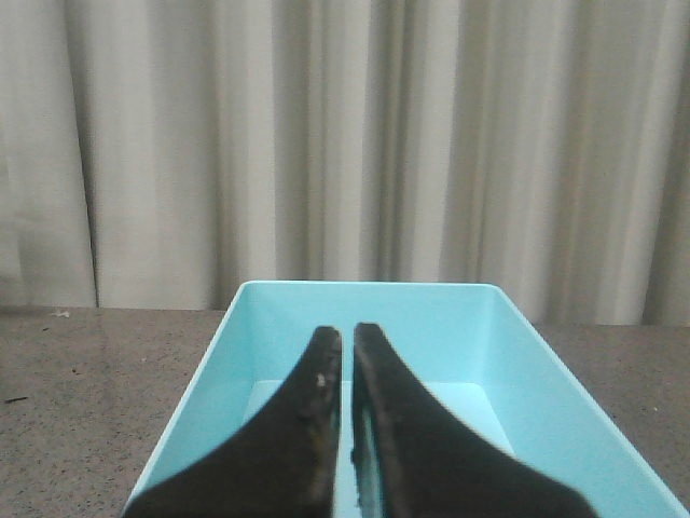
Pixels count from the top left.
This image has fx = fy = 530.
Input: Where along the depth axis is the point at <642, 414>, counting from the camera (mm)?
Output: Looks like 494 mm.
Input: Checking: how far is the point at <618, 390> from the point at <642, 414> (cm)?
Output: About 4.3 cm apart.
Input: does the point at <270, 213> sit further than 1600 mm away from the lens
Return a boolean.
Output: false
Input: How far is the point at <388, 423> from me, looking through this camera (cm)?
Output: The point at <388, 423> sits about 7.2 cm away.
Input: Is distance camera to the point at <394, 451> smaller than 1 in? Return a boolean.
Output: false
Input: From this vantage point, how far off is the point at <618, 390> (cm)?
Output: Depth: 53.5 cm.
